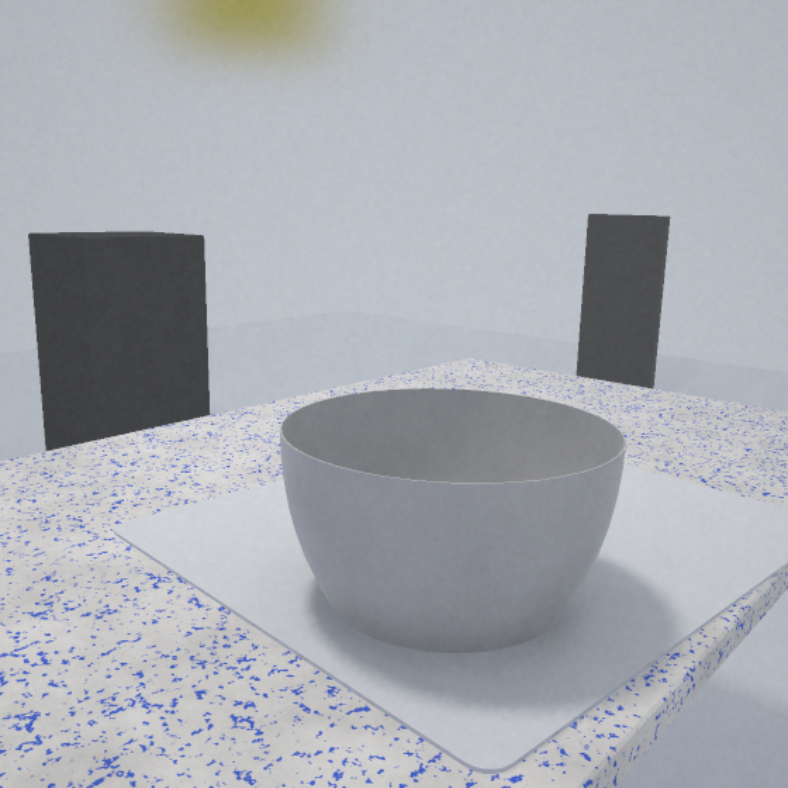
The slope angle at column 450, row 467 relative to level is 75 degrees.
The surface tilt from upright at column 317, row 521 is 9 degrees.
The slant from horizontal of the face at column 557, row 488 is 88 degrees.
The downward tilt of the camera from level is 13 degrees.
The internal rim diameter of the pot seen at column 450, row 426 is 0.243 m.
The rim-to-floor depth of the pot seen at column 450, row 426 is 0.120 m.
